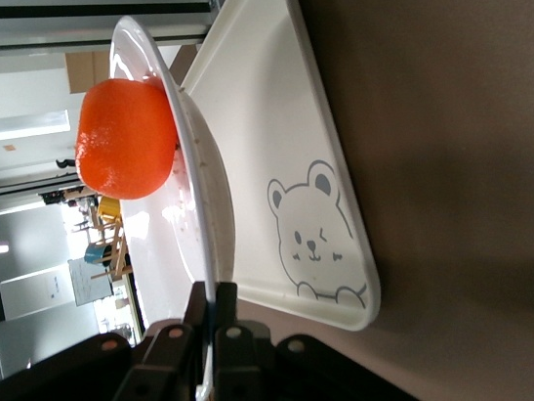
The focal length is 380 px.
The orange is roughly five centimetres across.
